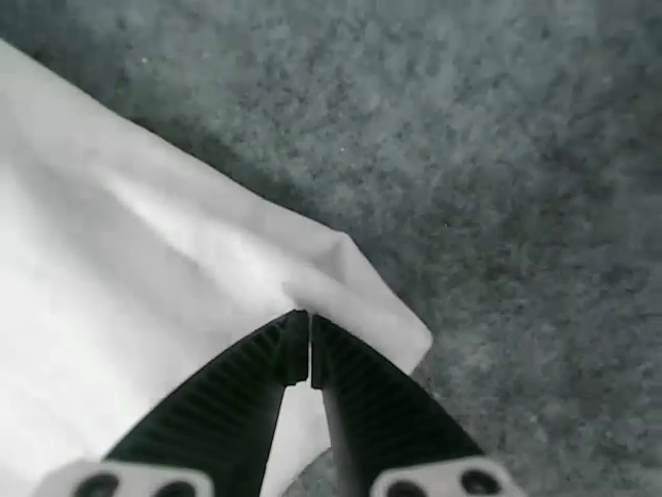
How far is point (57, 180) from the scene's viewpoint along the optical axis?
0.12m

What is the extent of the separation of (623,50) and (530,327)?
0.08 m

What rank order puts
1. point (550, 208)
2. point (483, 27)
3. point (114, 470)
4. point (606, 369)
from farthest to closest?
point (606, 369)
point (550, 208)
point (483, 27)
point (114, 470)

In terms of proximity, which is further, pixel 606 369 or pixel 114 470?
pixel 606 369

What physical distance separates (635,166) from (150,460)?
0.13 m

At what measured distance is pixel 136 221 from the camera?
0.12 m

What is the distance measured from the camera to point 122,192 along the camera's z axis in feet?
0.40

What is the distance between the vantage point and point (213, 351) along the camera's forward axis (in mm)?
140

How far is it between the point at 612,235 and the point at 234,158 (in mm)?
108

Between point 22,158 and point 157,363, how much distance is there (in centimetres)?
6.6

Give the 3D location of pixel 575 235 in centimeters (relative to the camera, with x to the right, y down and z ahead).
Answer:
(6.7, -0.4, 13.3)

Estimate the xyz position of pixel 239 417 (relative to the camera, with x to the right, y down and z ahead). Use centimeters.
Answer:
(-2.0, 3.3, 9.1)

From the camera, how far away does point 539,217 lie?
13.1cm

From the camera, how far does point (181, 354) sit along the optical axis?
13.9 cm

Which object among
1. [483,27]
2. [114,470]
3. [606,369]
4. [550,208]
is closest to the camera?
[114,470]

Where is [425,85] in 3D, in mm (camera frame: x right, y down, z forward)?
(21, -40, 116)

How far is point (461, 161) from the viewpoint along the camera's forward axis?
0.407 ft

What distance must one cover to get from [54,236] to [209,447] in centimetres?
8.0

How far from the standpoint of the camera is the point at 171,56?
113 mm

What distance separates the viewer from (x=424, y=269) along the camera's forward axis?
0.14 m

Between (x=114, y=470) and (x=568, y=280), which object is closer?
(x=114, y=470)

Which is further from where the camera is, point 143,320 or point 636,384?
point 636,384
